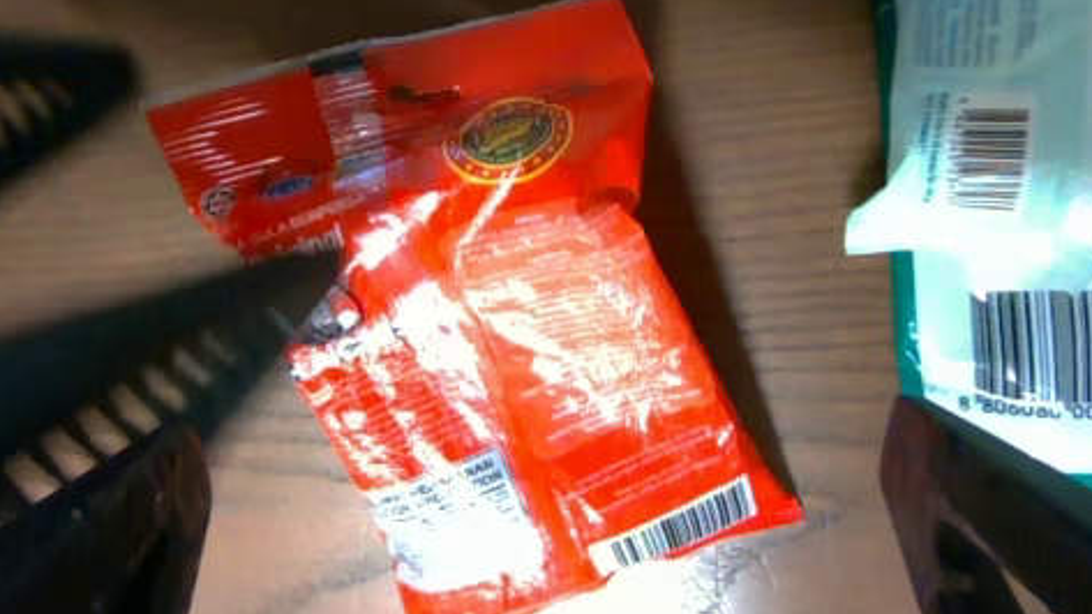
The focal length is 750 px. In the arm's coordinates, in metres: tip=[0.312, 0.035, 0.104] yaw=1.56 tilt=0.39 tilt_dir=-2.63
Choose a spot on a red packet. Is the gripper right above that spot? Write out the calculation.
Red packet: at (499, 363)
Where the gripper would land: (595, 324)
Offset right in the picture ~ -0.022 m
Offset up in the picture ~ -0.010 m
Picture right, in the arm's axes = (cos(yaw), sin(yaw)) = (cos(1.56), sin(1.56)) = (0.011, 1.000)
Picture up, in the arm's axes = (-sin(yaw), cos(yaw)) = (-1.000, 0.011)
Move = offset right * picture right + offset up * picture up = -0.022 * (0.011, 1.000) + (-0.010) * (-1.000, 0.011) = (0.010, -0.022) m
Target = tip + move = (0.312, 0.035) + (0.010, -0.022) = (0.322, 0.013) m
Length of the move = sqrt(0.010**2 + (-0.022)**2) = 0.024 m
Lined up (within 0.02 m)? 0.024 >= 0.02, so no
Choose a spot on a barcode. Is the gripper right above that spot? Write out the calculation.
Barcode: at (1065, 345)
Where the gripper would land: (595, 324)
Offset right in the picture ~ 0.108 m
Offset up in the picture ~ -0.006 m
Picture right, in the arm's axes = (cos(yaw), sin(yaw)) = (cos(1.56), sin(1.56)) = (0.011, 1.000)
Picture up, in the arm's axes = (-sin(yaw), cos(yaw)) = (-1.000, 0.011)
Move = offset right * picture right + offset up * picture up = 0.108 * (0.011, 1.000) + (-0.006) * (-1.000, 0.011) = (0.007, 0.108) m
Target = tip + move = (0.312, 0.035) + (0.007, 0.108) = (0.319, 0.143) m
Length of the move = sqrt(0.007**2 + 0.108**2) = 0.108 m
Lined up (within 0.02 m)? 0.108 >= 0.02, so no
